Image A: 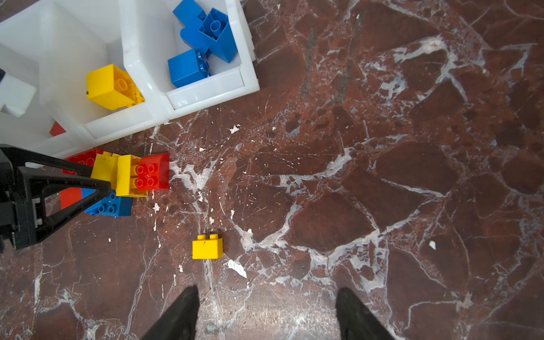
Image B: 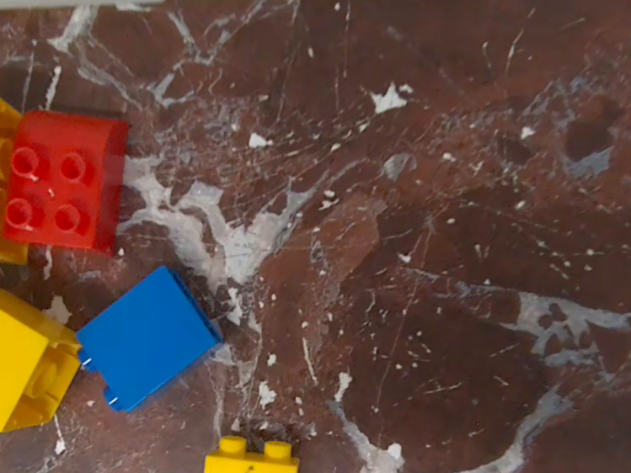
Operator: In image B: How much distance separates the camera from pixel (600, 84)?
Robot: approx. 22.0 cm
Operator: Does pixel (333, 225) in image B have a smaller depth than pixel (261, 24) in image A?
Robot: yes
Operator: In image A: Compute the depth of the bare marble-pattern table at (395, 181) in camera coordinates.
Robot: approx. 22.5 cm
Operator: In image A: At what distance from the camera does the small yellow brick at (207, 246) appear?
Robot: approx. 23.9 cm
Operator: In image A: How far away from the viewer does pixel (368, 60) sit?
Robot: approx. 25.2 cm
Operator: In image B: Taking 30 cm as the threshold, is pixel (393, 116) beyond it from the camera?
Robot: no
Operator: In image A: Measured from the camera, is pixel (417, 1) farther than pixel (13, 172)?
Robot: yes
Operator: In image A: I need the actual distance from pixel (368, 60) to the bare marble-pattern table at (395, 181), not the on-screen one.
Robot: approx. 13.3 cm
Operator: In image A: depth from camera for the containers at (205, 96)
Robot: approx. 24.6 cm
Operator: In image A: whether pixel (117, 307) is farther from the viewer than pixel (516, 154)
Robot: yes
